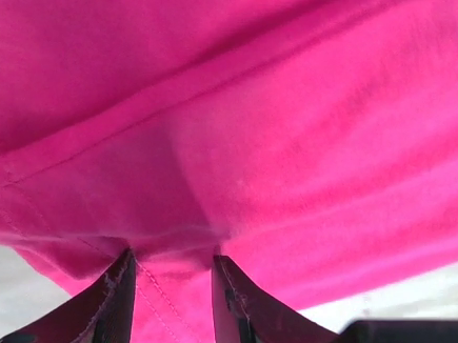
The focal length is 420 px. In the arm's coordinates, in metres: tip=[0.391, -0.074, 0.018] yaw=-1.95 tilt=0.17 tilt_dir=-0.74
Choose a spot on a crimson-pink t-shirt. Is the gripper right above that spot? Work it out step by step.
Crimson-pink t-shirt: at (304, 118)
Where the gripper would land: (175, 254)
Gap right in the image ~ 0.038 m
Gap up in the image ~ 0.054 m
Image right, in the arm's axes = (cos(yaw), sin(yaw)) = (cos(-1.95), sin(-1.95)) = (-0.370, -0.929)
Image up, in the arm's axes = (-sin(yaw), cos(yaw)) = (0.929, -0.370)
Move = gap right * image right + gap up * image up = 0.038 * (-0.370, -0.929) + 0.054 * (0.929, -0.370) = (0.036, -0.055) m
New position = tip + move = (0.391, -0.074) + (0.036, -0.055) = (0.427, -0.129) m
Length of the move = sqrt(0.036**2 + (-0.055)**2) = 0.066 m
Lined up (within 0.02 m)? 0.066 >= 0.02, so no
